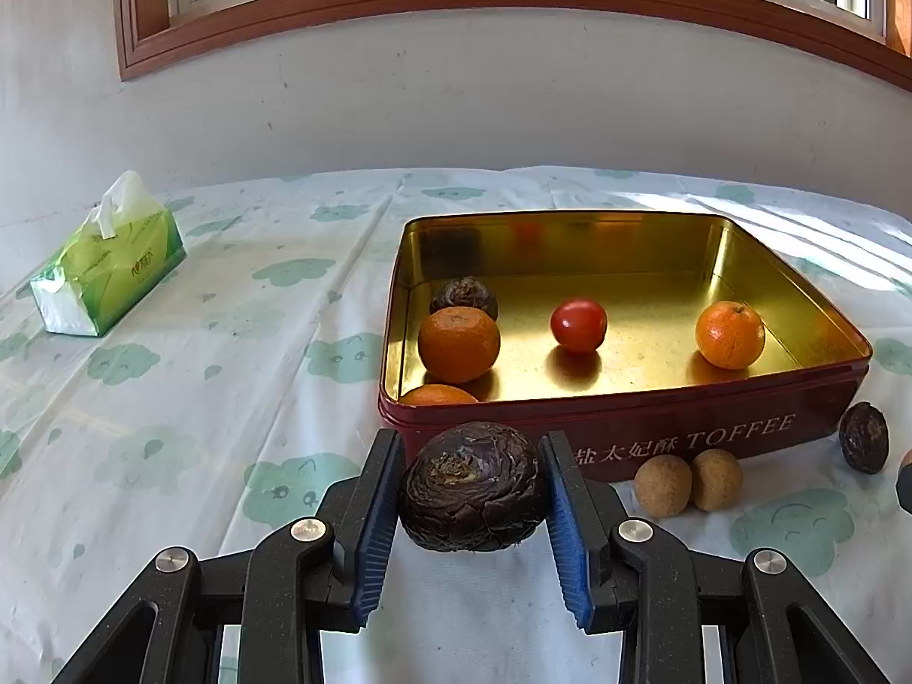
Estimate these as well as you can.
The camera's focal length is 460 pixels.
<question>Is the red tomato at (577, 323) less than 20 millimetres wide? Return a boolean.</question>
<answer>false</answer>
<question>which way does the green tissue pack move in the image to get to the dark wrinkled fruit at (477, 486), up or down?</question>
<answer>down</answer>
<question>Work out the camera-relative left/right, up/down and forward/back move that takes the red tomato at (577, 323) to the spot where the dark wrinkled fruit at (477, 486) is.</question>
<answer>left by 55 millimetres, down by 36 millimetres, back by 141 millimetres</answer>
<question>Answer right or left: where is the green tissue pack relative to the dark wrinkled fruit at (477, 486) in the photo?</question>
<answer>left</answer>
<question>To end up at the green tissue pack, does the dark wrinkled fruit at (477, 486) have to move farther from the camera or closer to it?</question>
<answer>farther</answer>
